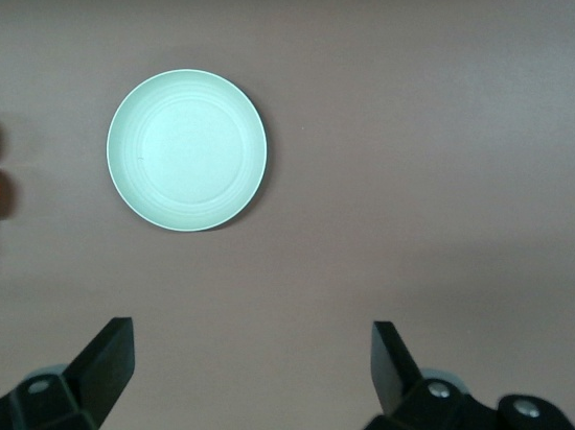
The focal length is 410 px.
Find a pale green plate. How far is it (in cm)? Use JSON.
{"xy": [186, 147], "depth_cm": 58.3}
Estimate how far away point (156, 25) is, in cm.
58.6
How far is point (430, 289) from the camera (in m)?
0.578
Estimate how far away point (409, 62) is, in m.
0.569
